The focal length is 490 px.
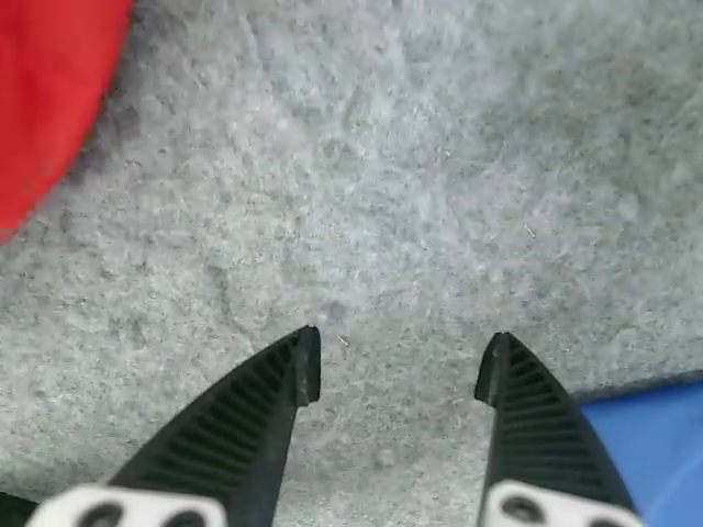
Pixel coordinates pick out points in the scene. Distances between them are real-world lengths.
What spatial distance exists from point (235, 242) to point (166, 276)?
0.035 meters

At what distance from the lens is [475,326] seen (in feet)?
0.690

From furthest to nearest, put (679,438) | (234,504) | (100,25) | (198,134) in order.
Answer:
(679,438), (198,134), (100,25), (234,504)

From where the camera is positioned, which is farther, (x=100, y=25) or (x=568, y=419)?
(x=100, y=25)

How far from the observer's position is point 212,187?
0.607 ft

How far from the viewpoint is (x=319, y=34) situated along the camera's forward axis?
0.159 meters

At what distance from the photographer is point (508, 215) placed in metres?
0.186

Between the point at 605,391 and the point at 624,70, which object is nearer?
the point at 624,70

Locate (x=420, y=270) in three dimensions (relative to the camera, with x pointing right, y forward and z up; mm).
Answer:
(23, 199, -3)

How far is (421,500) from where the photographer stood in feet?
0.868

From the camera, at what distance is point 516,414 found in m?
0.098

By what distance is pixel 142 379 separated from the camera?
9.11 inches

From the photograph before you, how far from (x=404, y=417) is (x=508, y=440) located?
0.151 m

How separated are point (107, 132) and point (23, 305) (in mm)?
93

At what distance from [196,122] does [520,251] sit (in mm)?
129

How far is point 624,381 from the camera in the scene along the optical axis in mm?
221

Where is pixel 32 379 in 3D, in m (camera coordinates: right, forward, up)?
(-0.156, 0.234, -0.054)

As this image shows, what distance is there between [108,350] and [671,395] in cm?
24.9

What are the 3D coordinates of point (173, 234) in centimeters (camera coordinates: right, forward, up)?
(-7.4, 19.5, 1.2)

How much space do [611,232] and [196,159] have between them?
15.7 cm

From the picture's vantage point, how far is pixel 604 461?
0.084 m

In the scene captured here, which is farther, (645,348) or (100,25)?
(645,348)

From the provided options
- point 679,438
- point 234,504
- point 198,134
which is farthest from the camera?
point 679,438
